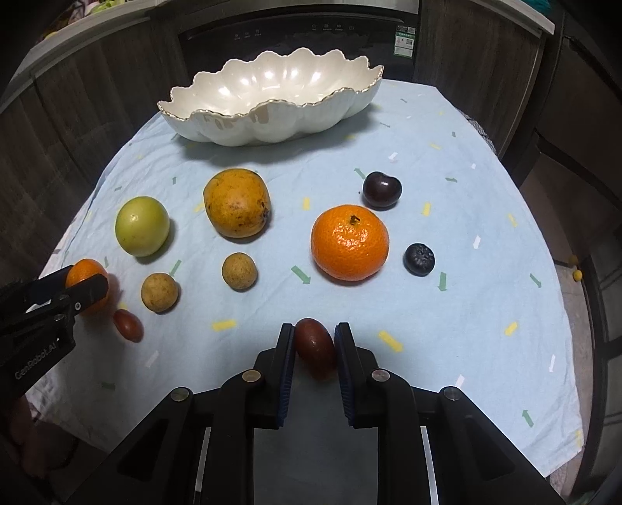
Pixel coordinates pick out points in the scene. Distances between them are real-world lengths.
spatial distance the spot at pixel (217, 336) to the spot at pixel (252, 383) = 7.0 cm
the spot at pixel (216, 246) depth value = 16.7 cm
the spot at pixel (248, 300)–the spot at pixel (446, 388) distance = 11.8 cm
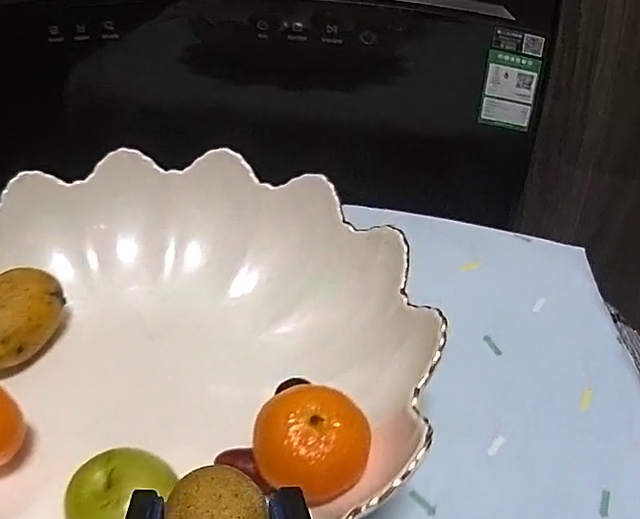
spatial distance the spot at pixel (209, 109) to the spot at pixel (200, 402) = 30.6 cm
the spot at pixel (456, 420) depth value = 28.6 cm
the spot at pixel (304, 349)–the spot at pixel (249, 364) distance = 3.0 cm
